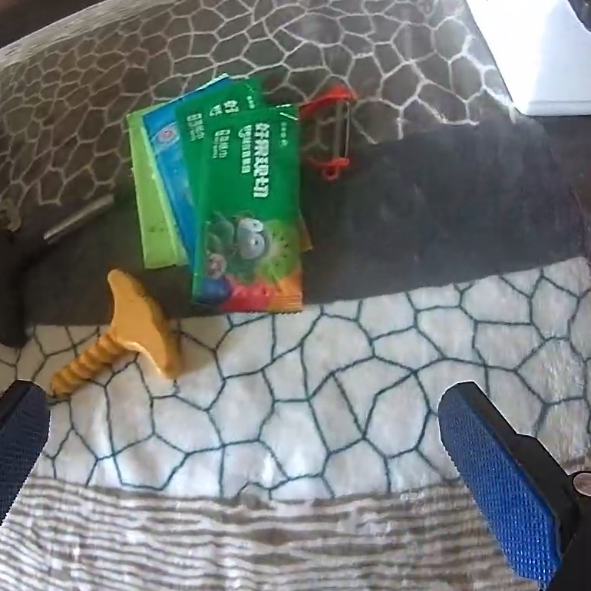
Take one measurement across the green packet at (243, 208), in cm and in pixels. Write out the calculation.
True span: about 5.7 cm
Edges: (196, 208), (298, 208)
Span in the image = 298 - 196 = 102 px
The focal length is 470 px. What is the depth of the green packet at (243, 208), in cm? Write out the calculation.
Distance = focal length * true span / span in the image = 470 * 5.7 / 102 = 26.3 cm
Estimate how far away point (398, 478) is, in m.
0.178
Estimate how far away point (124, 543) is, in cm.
19.8
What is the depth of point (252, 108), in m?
0.283
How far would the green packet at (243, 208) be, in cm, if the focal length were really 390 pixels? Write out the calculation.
Distance = focal length * true span / span in the image = 390 * 5.7 / 102 = 21.8 cm
